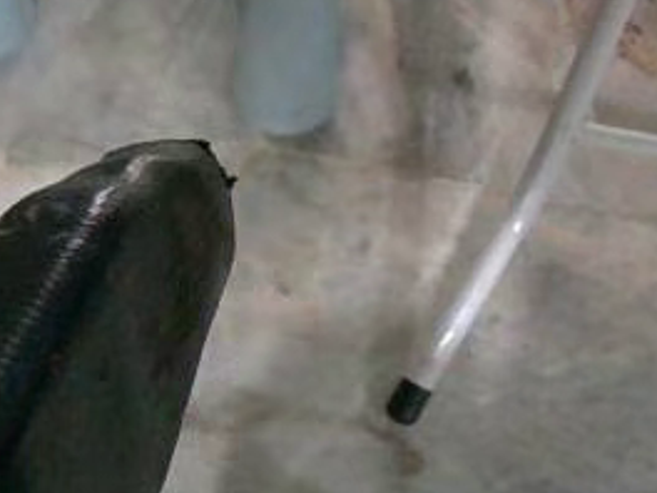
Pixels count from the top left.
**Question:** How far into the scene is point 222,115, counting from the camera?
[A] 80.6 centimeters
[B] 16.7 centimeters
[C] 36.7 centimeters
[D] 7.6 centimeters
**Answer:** A

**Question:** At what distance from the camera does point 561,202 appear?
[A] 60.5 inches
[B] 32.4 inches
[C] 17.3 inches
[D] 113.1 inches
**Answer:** B

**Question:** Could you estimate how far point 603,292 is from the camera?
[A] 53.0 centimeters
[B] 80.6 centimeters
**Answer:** B

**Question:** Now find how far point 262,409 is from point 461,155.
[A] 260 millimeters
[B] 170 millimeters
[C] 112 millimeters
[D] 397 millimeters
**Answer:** A

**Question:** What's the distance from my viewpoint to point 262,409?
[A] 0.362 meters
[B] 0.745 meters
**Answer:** B

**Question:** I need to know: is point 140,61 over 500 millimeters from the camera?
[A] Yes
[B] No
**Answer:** A

